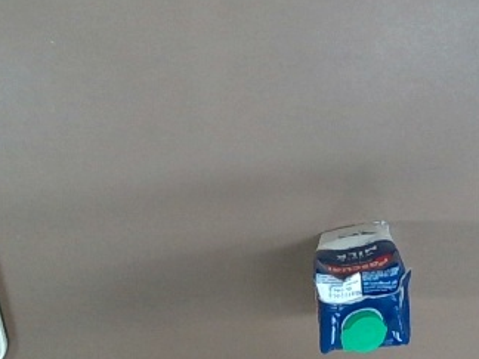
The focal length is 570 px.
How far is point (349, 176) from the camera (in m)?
0.615
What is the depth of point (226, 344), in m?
0.652
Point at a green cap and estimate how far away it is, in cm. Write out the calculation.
Pixel: (364, 327)
Endpoints: (342, 330), (386, 330)
Span in the image = 386 - 342 = 44 px
Actual span ≈ 3.3 cm
Depth = focal length × actual span / span in the image = 570 × 3.3 / 44 = 42.8 cm
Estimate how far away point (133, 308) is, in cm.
65.4
